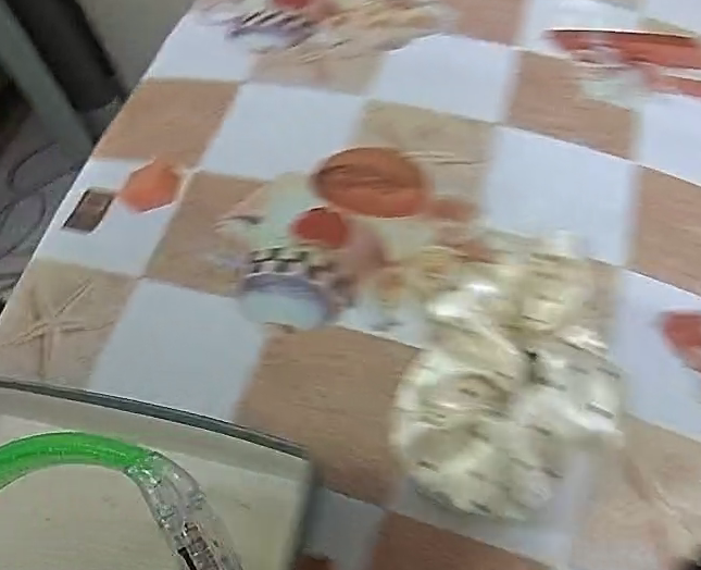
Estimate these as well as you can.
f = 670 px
What distance is pixel x=662, y=221 from the camera at? [centimetres] Tell me briefly. -> I'd estimate 28.2 centimetres.
What's the range from the camera to the cream scrunchie at x=510, y=381? [centimetres] Tell me briefly. -> The cream scrunchie at x=510, y=381 sits about 22.7 centimetres away.
Is the checkered tablecloth at x=477, y=11 nearer to the camera than pixel x=20, y=531, or the other way round? Tell me briefly. -> The nearer one is pixel x=20, y=531.
So how far away from us is pixel x=313, y=503 in this picture? [centimetres] Tell me briefly. -> 23.0 centimetres or so.
How far from the camera would you say pixel x=371, y=440 is? [centimetres] Tell me briefly. -> About 24.1 centimetres from the camera.
From this vantage point, how far off is pixel x=167, y=334? [centimetres] Tell me briefly. -> The camera is 27.2 centimetres from pixel x=167, y=334.
